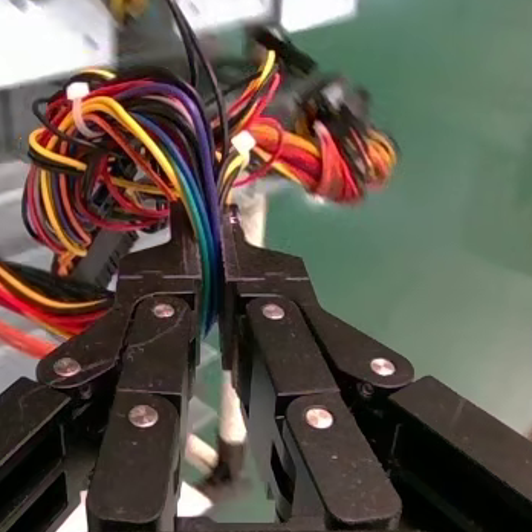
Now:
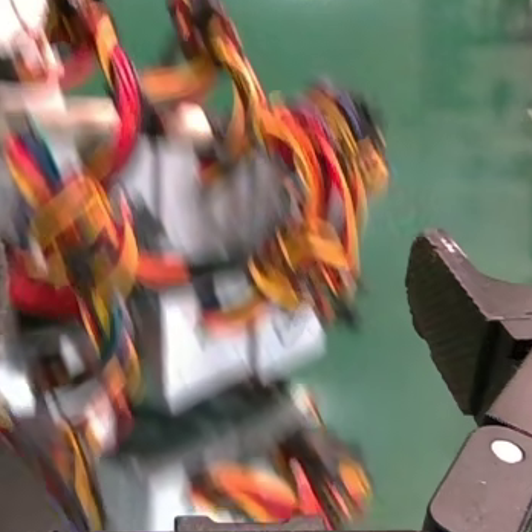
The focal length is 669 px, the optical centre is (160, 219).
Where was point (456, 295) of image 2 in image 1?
on the gripper
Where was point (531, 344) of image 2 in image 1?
on the gripper
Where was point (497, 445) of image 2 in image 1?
on the gripper
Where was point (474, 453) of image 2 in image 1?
on the gripper
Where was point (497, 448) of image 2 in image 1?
on the gripper
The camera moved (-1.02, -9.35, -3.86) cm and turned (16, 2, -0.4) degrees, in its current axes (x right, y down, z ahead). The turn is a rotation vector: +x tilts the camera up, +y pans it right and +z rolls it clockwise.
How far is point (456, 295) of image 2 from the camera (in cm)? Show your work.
In image 1: it moves with the camera, so can't triangulate
Estimated depth ≈ 12.5 cm
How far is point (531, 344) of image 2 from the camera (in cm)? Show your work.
In image 1: it moves with the camera, so can't triangulate
Estimated depth ≈ 10.8 cm
